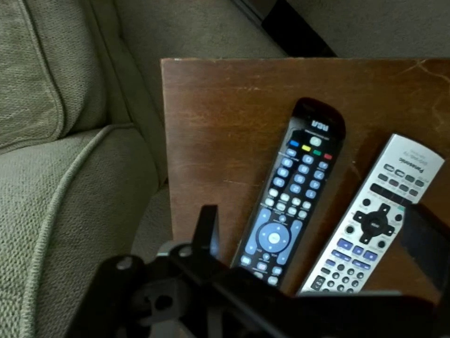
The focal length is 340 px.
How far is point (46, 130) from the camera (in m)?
0.415
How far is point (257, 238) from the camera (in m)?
0.285
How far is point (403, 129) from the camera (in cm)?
30.7
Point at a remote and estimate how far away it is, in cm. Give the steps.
Location: (407, 165)
Edge pixels: (346, 210), (394, 239)
Size in the image = sqrt((394 - 346)^2 + (239 - 210)^2) = 56 px
Physical size ≈ 5.1 cm
Depth = focal length * physical size / size in the image = 340 * 5.1 / 56 = 31.0 cm
